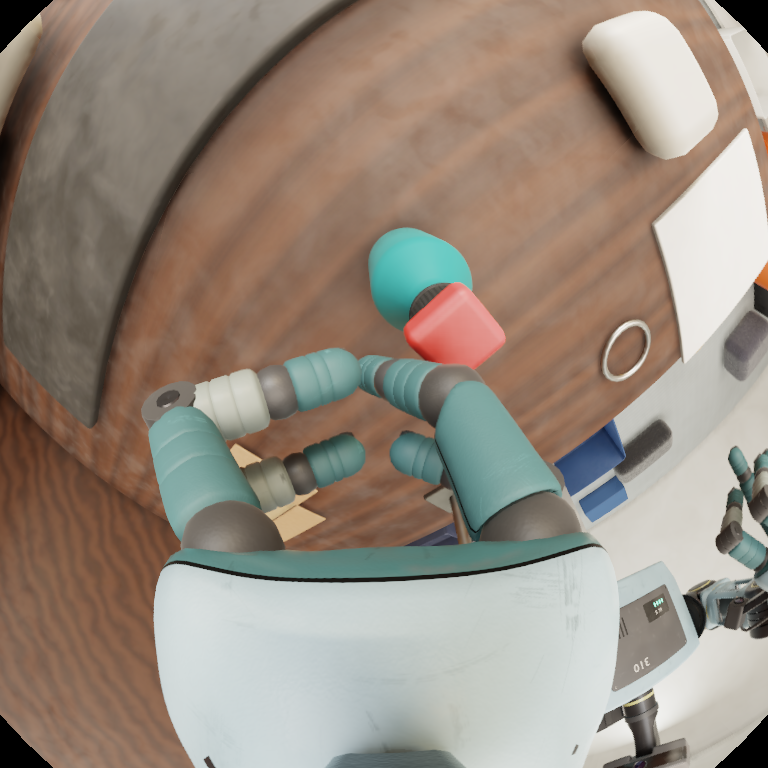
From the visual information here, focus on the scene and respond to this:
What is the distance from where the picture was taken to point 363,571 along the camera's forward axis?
32mm

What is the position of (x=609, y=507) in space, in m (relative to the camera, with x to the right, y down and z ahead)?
(1.713, 0.938, 1.744)

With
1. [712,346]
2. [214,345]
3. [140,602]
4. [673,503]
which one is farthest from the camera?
[673,503]

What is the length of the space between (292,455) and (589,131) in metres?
0.31

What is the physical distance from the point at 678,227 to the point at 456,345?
32.0cm

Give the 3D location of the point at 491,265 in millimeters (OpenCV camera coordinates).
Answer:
(85, -94, 219)

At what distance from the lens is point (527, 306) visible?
0.24 metres

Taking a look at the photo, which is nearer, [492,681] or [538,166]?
[492,681]

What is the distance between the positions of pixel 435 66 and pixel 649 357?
376 mm

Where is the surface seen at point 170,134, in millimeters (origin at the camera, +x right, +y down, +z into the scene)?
(-148, -173, 123)

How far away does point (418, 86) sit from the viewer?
0.14 m

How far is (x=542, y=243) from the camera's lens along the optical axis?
207mm

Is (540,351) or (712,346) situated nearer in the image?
(540,351)

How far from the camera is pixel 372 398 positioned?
289 mm

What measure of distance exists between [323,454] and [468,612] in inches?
3.31

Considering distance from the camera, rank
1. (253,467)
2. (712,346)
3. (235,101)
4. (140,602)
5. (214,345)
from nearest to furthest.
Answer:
(253,467)
(235,101)
(214,345)
(140,602)
(712,346)

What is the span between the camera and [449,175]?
0.18 meters

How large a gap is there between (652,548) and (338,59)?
323.8 cm

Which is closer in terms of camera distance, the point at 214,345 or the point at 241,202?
the point at 241,202

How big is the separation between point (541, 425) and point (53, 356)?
0.59 meters

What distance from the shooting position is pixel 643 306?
0.24 m

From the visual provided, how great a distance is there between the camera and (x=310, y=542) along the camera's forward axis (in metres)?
0.46

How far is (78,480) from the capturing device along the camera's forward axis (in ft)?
1.08
